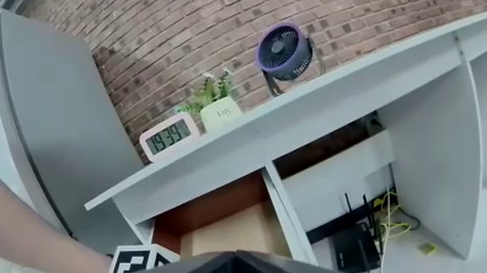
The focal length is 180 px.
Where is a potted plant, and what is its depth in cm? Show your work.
Location: (212, 102)
Edges: (201, 121), (232, 82)
Size in pixels = √((232 − 201)² + (121 − 82)²) = 50 px
Physical size ≈ 15.9 cm
Depth = focal length × physical size / size in pixels = 180 × 15.9 / 50 = 57.2 cm
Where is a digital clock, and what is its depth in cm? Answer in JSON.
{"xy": [176, 130], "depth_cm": 42.1}
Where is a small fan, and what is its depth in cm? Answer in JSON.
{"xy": [285, 52], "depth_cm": 45.1}
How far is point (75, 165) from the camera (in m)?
0.463
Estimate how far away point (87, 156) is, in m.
0.525
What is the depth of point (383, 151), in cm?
67.9
